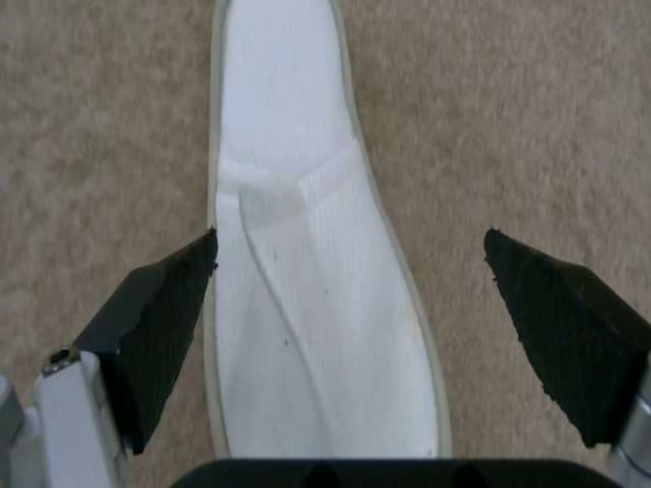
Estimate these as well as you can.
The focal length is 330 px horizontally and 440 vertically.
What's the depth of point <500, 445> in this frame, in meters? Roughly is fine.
0.17 m or so.
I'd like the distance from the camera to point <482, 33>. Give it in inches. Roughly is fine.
The depth is 9 in.
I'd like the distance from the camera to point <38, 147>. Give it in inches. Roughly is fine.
Roughly 7 in.
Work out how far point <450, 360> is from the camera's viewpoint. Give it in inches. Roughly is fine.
7 in.
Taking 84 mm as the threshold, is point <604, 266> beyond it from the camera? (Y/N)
Y
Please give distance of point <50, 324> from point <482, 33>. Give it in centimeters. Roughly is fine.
30 cm or so.
